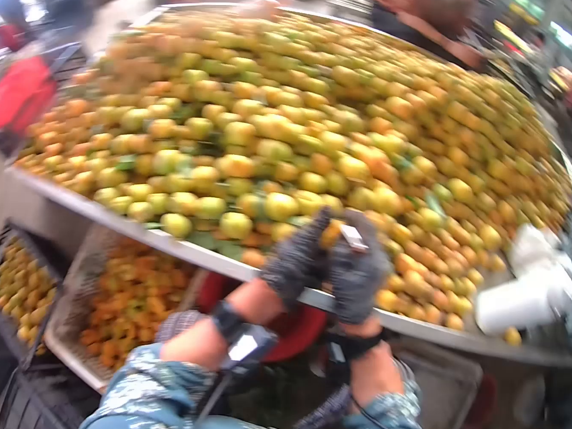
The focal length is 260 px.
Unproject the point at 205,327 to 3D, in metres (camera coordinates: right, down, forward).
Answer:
(-0.097, 0.140, 0.292)

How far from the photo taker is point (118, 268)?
24.25 inches

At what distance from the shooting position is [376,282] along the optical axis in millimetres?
298

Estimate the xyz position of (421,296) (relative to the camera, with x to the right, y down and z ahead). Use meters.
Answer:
(0.263, 0.148, 0.434)

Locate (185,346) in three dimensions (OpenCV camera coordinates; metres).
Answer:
(-0.118, 0.161, 0.271)

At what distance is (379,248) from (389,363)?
0.163 m

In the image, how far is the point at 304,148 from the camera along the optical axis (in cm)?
48.7

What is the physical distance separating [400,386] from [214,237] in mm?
388

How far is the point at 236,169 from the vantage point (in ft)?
1.465

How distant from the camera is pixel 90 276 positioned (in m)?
0.573

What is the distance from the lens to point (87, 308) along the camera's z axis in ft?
2.007

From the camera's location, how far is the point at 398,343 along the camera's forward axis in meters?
0.541

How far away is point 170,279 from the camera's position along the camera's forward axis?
64.3cm

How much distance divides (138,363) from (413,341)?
0.584 meters

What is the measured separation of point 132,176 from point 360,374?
0.533 meters

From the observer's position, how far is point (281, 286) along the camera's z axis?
0.964 feet

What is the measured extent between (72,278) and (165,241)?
15.70 inches
